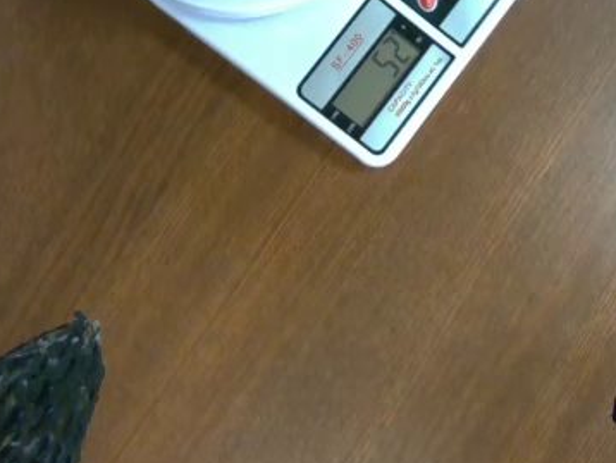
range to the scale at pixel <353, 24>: 29 cm
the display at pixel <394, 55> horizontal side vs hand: right
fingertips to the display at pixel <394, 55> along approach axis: 22 cm
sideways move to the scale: left: 1 cm
